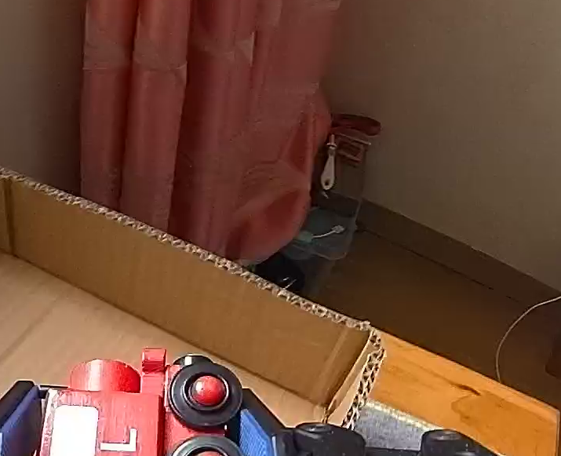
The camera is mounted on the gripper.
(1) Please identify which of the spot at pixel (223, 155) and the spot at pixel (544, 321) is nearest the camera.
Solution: The spot at pixel (223, 155).
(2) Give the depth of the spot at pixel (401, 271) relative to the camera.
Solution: 52.0 in.
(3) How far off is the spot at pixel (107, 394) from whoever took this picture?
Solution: 4.7 in.
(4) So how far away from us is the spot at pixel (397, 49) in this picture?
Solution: 45.4 in.
